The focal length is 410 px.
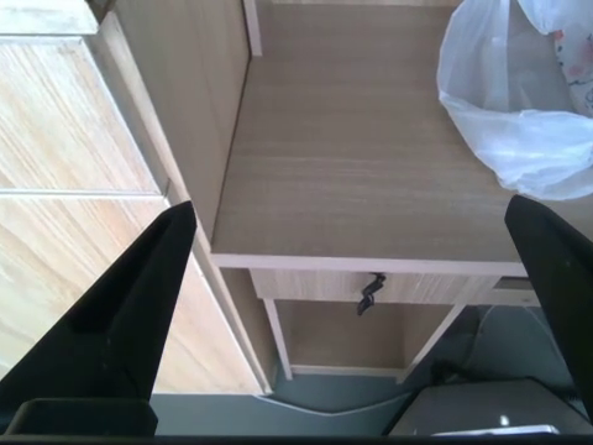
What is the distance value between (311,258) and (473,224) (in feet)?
0.589

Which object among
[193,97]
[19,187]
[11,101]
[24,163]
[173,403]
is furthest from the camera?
[173,403]

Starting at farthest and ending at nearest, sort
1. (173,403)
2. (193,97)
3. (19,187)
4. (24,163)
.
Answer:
(173,403), (193,97), (19,187), (24,163)

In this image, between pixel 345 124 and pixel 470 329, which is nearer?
pixel 345 124

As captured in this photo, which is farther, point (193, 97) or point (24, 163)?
point (193, 97)

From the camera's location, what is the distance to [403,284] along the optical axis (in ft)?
1.592

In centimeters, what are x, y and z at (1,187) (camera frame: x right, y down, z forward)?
(-22.1, -2.6, 31.2)

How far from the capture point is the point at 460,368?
3.353ft

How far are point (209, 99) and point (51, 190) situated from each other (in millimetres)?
164

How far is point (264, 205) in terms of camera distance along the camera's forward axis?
0.449 meters

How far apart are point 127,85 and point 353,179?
0.920 ft

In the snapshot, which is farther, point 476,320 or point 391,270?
point 476,320

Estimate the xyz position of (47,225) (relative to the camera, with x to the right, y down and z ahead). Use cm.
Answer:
(-21.2, 0.3, 35.4)

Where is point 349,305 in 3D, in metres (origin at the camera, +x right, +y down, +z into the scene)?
(0.138, 0.214, 1.028)

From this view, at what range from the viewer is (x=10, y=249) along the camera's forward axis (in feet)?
1.287

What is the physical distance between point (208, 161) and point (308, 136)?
15.3 centimetres

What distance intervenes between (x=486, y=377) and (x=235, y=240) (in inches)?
35.02

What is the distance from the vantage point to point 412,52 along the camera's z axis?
0.603 metres

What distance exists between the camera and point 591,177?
420mm

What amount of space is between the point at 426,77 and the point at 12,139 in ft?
1.644

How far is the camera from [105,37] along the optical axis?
0.217m

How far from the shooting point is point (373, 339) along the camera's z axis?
98.2cm

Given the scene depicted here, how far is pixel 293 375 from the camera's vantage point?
1.053 meters
